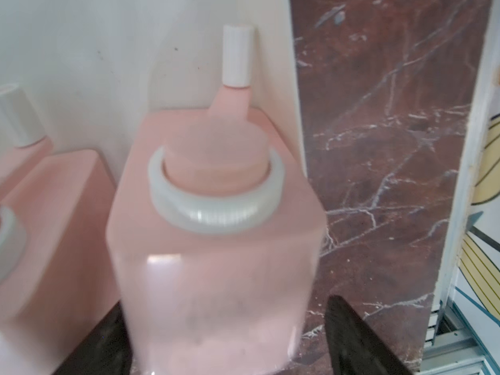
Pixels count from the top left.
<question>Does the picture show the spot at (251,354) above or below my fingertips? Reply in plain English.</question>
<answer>In the picture, the spot at (251,354) is below the fingertips.</answer>
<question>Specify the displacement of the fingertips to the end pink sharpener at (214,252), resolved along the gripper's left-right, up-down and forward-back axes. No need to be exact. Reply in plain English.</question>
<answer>To get to the end pink sharpener at (214,252): 0.00 m to the left, 0.04 m up and 0.02 m back.</answer>
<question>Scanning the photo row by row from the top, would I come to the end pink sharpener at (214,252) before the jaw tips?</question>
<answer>Yes.</answer>
